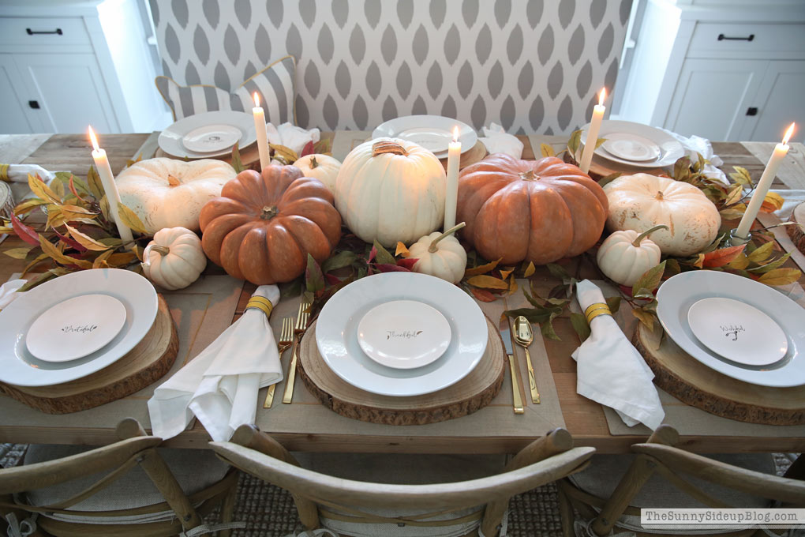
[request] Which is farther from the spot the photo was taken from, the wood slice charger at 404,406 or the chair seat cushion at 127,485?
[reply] the chair seat cushion
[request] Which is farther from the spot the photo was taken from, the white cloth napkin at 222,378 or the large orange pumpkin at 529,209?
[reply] the large orange pumpkin
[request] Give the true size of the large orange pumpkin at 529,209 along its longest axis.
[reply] 27.9 centimetres
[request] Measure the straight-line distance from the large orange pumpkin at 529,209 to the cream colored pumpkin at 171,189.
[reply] 71.1 centimetres
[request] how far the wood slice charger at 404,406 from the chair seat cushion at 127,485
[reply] 57.3 centimetres
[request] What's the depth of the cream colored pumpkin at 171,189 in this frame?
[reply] 124.0 centimetres
